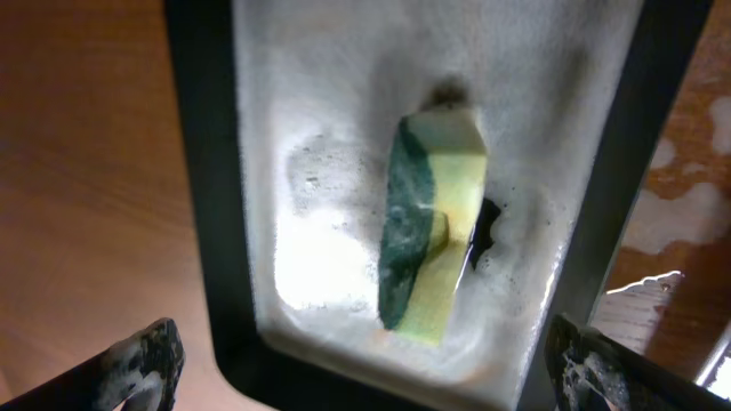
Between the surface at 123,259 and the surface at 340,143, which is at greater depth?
the surface at 123,259
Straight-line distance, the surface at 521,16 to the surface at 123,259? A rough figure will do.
about 33 centimeters
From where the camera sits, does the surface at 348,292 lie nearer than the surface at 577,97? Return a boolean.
false
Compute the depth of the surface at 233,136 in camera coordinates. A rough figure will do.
about 21 centimeters
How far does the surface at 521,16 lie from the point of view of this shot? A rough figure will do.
about 14 centimeters
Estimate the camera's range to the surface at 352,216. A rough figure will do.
about 20 centimeters
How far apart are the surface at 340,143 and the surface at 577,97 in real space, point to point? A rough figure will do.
about 11 centimeters
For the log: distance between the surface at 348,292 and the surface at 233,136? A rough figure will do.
about 11 centimeters
